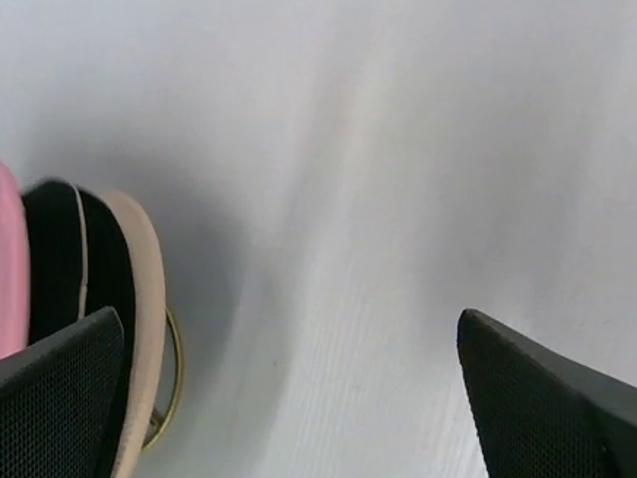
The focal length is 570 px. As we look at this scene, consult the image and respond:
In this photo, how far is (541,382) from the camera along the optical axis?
0.100m

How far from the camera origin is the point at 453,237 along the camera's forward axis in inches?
11.97

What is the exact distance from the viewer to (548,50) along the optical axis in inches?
11.74

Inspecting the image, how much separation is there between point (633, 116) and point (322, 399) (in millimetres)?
217

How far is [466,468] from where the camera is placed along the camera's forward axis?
287mm

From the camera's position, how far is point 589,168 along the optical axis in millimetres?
281

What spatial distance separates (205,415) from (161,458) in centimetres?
4.8

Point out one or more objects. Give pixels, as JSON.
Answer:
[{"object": "thin gold wire ring", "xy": [170, 396]}]

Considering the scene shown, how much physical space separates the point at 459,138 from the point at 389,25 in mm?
86

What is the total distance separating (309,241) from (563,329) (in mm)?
145

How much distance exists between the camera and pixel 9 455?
0.088 metres

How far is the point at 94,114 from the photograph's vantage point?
1.460 feet

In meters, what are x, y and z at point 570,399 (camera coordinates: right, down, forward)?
(0.040, 0.025, 0.090)

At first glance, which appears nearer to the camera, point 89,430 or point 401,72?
point 89,430

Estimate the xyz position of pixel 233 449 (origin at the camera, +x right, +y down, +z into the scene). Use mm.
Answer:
(-53, 131, 350)

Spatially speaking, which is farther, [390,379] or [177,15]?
[177,15]

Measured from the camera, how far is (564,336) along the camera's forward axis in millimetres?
275

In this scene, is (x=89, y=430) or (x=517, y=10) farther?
(x=517, y=10)
